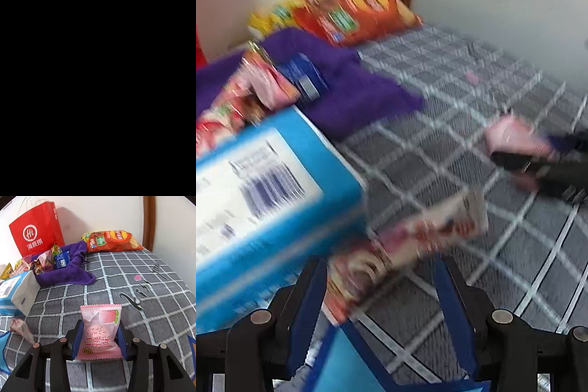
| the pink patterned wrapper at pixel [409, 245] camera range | 16.3 cm. |
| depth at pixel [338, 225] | 15.7 cm. |
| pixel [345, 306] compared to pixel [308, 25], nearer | Pixel [345, 306]. |
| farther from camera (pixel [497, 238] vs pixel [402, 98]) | Pixel [402, 98]. |
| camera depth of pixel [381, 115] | 25.5 cm. |
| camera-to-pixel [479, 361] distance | 6.5 cm. |
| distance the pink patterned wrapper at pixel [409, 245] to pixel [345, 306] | 5.2 cm. |
